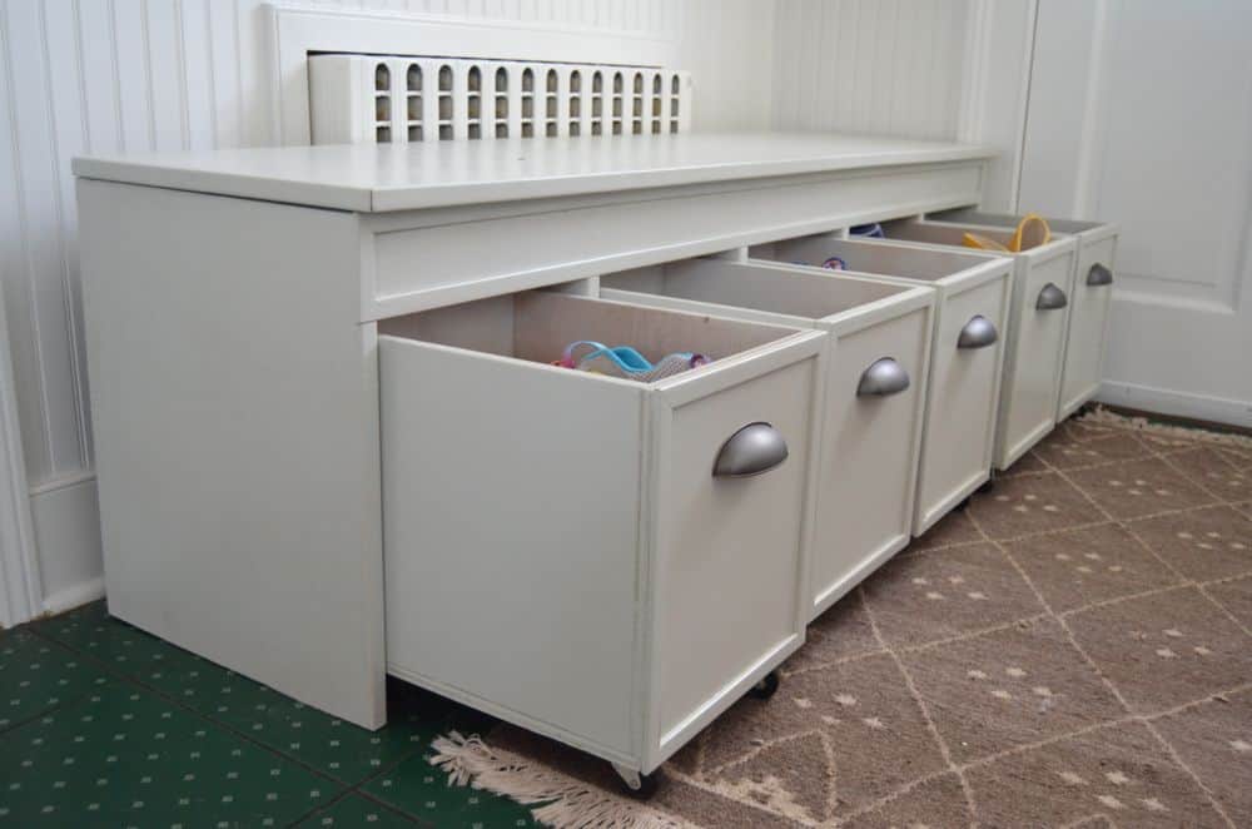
how long is the thing, the cabinet side panel at (237, 436)
(Unit: feet) Roughly is fine. Reply in plain English.
Answer:
It comes to about 2 feet.
Between the white radiator cover and the rolling storage drawer at (592, 514), which is nearer the lens? Reply in plain English.
Answer:
The rolling storage drawer is closer to the camera.
Give an estimate of the distance between the white bench top at (505, 164) and the yellow plastic toy at (1019, 237). (Unit: feet) Roughly is fine. Reply in plain English.
Answer:
4 feet or so.
